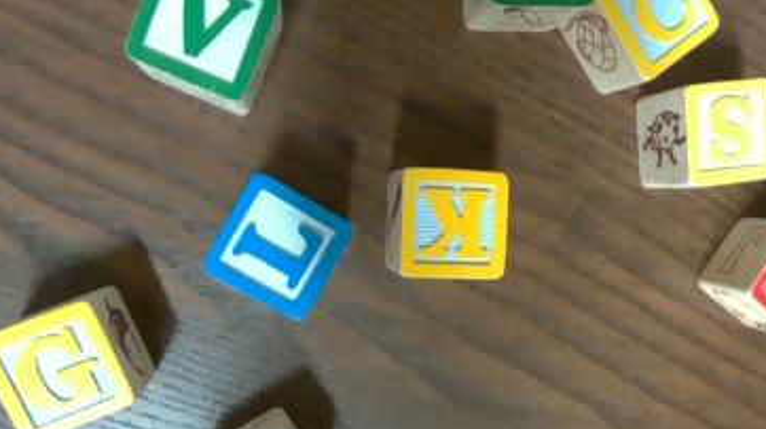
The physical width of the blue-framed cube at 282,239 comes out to 0.029 m.
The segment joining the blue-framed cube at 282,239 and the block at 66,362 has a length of 0.063 m.
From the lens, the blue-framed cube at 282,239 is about 0.181 m away.
